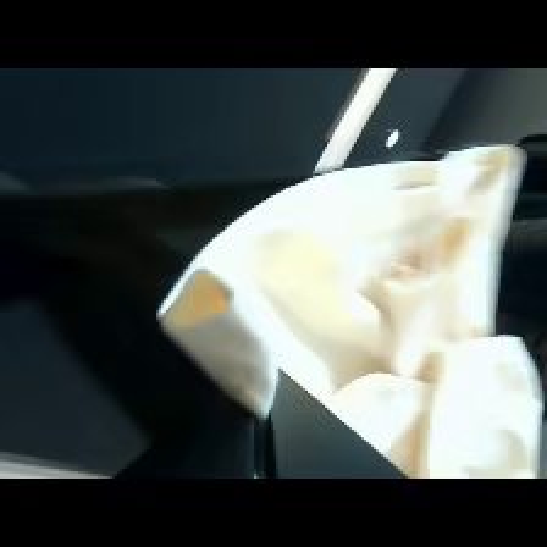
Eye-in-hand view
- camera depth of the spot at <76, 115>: 18.9 centimetres
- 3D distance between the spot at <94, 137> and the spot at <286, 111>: 8.8 centimetres
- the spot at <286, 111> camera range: 24.6 centimetres
